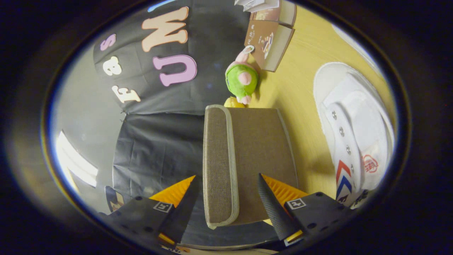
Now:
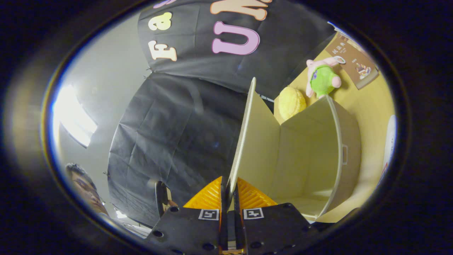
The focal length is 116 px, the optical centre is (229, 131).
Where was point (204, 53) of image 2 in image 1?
[158, 89]
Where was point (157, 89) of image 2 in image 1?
[133, 130]
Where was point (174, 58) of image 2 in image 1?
[138, 99]
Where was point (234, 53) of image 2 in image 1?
[182, 81]
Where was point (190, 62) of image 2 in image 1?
[152, 99]
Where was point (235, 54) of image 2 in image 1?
[183, 82]
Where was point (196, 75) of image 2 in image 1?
[161, 110]
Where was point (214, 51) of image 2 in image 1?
[165, 84]
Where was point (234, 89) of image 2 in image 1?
[196, 114]
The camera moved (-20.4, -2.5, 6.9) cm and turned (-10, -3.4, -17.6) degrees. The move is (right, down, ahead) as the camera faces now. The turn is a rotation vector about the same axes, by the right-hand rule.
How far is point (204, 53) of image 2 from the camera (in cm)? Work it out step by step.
Same point in image 1: (158, 89)
Lens distortion: too large to triangulate
Depth: about 68.7 cm
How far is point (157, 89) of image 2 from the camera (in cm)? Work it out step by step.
Same point in image 1: (133, 130)
Lens distortion: too large to triangulate
Depth: about 91.8 cm
